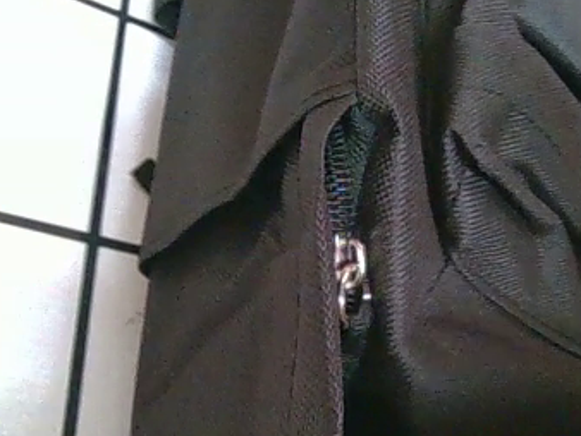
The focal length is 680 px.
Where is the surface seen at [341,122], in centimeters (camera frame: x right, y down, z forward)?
(0.9, -1.7, 12.2)

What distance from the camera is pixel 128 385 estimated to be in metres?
0.206

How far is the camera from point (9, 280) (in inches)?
8.03

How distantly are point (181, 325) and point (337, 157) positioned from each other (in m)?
0.073

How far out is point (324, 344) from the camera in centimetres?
10.4

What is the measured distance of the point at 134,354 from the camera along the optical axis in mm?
212

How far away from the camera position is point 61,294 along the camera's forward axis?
0.210 meters

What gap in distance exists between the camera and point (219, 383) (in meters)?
0.153

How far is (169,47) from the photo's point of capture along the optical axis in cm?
28.2

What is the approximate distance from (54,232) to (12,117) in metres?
0.042

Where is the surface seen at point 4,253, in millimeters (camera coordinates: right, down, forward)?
(-85, 11, 207)

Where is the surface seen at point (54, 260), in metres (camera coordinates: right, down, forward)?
(-0.073, 0.013, 0.214)

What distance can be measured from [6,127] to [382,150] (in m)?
0.151

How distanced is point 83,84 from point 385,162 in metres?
0.161

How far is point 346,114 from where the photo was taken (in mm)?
122

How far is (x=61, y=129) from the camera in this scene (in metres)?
0.238
